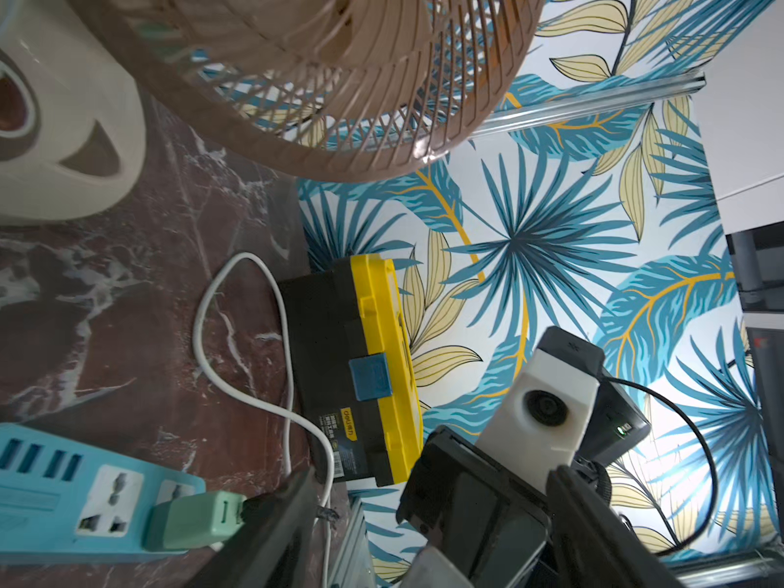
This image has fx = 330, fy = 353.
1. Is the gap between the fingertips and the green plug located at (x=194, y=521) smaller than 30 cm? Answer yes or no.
Yes
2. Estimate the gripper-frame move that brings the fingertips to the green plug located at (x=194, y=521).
Left: 15.8 cm, down: 13.9 cm, forward: 6.9 cm
